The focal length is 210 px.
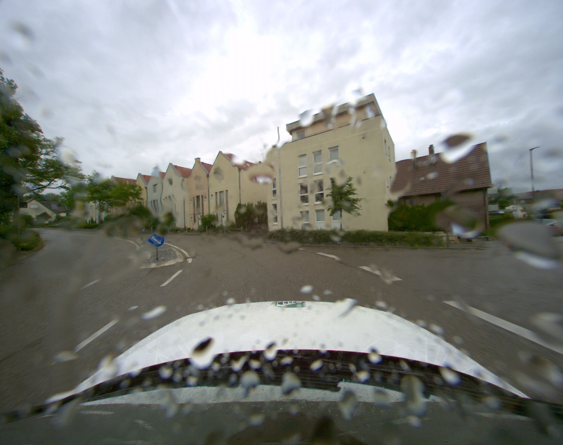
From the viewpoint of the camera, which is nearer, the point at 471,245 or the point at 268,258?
the point at 268,258

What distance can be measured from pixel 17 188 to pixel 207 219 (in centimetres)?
1543

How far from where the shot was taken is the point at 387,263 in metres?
6.88

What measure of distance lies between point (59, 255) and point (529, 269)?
20.9 metres

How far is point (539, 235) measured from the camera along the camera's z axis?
1984 centimetres

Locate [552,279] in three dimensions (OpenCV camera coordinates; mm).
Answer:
(6396, 1372, 5045)

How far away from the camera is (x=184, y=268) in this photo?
7522 mm

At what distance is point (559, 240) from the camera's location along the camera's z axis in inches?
644

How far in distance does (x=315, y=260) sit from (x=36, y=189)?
3214 centimetres

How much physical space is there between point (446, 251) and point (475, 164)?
69.0ft

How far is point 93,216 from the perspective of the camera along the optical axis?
152 ft

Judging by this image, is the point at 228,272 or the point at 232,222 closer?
the point at 228,272

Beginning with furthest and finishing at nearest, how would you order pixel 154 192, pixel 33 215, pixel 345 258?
pixel 33 215
pixel 154 192
pixel 345 258

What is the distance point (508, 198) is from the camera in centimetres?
5789

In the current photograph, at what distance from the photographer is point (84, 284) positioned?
608 centimetres

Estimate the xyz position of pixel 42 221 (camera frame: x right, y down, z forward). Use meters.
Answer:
(-63.89, -0.07, 55.27)

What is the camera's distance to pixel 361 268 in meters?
6.28

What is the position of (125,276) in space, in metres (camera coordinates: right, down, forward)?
(-5.07, 1.72, 6.66)

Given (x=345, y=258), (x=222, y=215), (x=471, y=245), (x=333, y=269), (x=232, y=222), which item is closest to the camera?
(x=333, y=269)

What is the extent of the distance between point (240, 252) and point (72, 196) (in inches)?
1824

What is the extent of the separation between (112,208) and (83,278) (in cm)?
4425

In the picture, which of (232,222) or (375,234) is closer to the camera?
(375,234)

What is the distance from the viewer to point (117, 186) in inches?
1410
